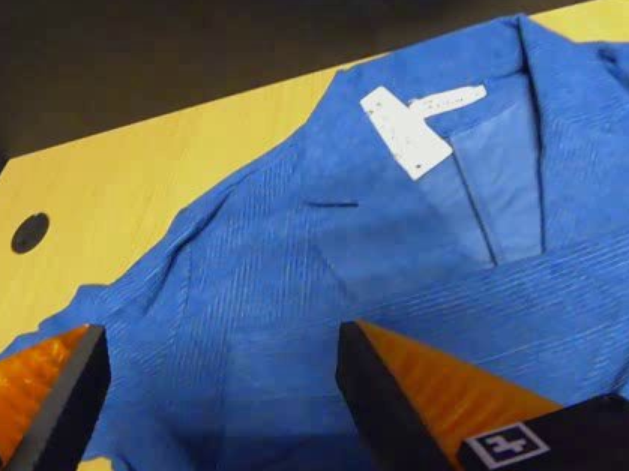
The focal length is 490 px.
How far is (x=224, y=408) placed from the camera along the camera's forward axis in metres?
0.253

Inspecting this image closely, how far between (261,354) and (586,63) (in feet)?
1.012

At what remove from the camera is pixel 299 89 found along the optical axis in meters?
0.399

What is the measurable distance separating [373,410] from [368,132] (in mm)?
261

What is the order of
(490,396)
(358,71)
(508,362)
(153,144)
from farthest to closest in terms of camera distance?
(153,144), (358,71), (508,362), (490,396)

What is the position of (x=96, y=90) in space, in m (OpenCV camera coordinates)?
(-0.204, -0.152, 0.399)

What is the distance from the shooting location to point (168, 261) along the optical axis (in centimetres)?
34.1

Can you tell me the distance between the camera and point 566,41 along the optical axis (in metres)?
0.299

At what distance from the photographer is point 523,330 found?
223mm

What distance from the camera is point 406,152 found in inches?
12.67

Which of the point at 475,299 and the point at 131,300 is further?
the point at 131,300

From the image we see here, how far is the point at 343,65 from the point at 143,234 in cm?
23.6

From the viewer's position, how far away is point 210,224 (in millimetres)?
350

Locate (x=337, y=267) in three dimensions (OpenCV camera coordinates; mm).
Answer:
(14, 22, 291)

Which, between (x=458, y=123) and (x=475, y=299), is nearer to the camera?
(x=475, y=299)

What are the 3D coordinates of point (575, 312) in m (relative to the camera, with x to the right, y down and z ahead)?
(0.135, 0.051, 0.217)

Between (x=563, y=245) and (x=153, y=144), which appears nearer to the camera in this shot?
(x=563, y=245)

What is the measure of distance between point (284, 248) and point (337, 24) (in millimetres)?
203

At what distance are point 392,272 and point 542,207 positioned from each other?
3.90 inches

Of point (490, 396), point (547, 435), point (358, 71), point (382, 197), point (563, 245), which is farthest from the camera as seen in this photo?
point (358, 71)

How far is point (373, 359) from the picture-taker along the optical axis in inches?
5.11

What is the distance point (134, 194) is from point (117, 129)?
0.382 ft

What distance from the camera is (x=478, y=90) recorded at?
325 millimetres
